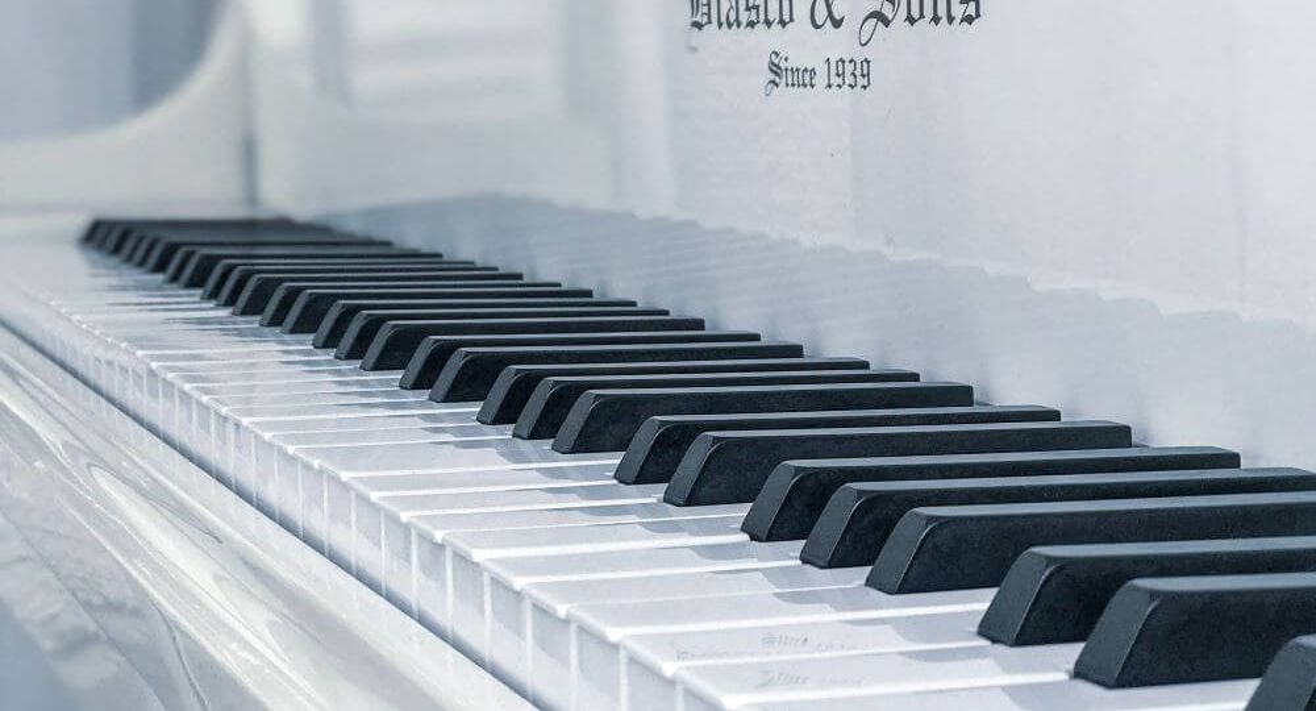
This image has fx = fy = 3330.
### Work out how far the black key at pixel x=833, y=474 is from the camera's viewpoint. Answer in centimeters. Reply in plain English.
Measured from the camera, the black key at pixel x=833, y=474 is 56.6 centimeters away.

